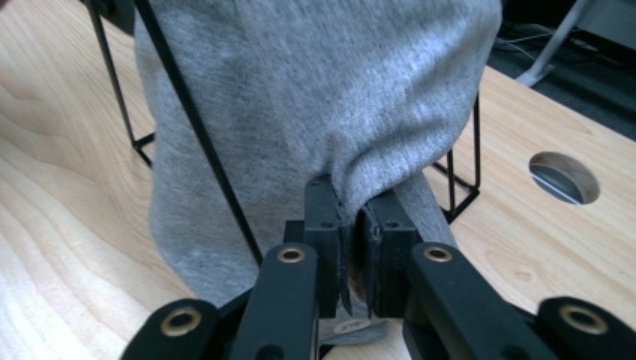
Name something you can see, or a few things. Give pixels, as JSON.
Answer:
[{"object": "rack", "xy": [194, 119]}]

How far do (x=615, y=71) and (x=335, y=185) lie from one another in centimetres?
197.0

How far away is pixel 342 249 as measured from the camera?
3.47 inches

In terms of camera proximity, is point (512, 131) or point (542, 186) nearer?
point (542, 186)

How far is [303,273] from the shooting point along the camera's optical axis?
0.063m

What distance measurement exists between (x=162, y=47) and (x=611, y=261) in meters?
0.274

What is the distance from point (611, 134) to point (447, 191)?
171mm

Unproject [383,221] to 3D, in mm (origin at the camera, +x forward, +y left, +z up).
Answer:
(79, -16, -10)

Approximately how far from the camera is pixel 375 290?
0.079 meters

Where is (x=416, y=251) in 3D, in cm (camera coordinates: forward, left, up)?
(6.9, -2.1, -1.5)

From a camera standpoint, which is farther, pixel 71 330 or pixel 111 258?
pixel 111 258

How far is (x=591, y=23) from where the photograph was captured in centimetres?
114.8

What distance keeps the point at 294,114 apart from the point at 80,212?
6.84 inches

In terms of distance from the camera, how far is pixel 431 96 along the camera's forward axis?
0.307 ft

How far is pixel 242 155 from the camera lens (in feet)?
0.420

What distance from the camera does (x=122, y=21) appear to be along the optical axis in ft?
0.525

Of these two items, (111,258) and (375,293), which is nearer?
(375,293)

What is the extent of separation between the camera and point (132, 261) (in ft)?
0.614
